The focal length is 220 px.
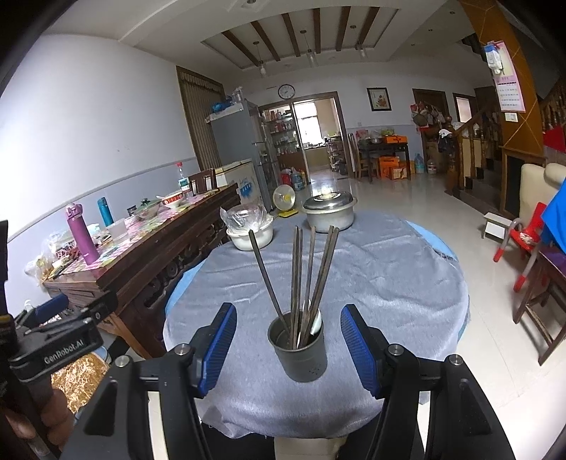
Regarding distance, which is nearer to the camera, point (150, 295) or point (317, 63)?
point (150, 295)

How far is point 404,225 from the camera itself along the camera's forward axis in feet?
2.338

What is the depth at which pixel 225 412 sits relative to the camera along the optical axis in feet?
0.924

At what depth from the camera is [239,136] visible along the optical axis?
9.364ft

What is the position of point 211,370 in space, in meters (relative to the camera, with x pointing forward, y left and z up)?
(0.078, 0.032, -0.051)

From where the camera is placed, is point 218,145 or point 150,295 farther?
point 218,145

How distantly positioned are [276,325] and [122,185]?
1.825 m

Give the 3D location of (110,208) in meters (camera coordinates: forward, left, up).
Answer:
(1.245, 1.353, 0.312)

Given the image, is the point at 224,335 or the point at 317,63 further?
the point at 317,63

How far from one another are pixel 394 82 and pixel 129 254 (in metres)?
5.478

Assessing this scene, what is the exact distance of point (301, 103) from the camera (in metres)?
4.159

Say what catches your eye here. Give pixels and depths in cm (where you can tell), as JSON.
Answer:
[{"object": "grey metal utensil holder", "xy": [299, 353], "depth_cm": 26.2}, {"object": "white spoon", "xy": [316, 324], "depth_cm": 28.4}, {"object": "red chair", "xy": [520, 241]}]

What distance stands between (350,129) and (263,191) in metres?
2.684

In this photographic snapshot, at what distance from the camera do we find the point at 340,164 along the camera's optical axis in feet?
15.850

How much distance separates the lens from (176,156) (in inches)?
82.76

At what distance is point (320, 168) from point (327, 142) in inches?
27.51

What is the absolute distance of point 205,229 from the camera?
0.895 meters

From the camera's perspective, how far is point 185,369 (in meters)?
0.070
